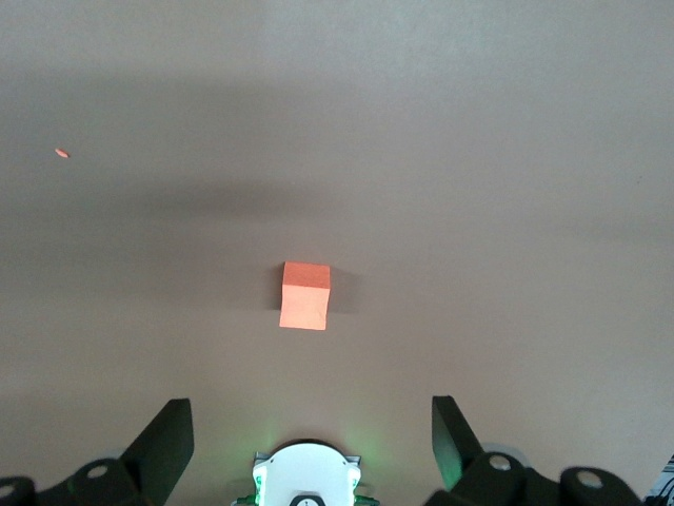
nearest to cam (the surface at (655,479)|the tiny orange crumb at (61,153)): The tiny orange crumb at (61,153).
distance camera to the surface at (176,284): 55.4 cm.
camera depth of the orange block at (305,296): 49.8 cm.
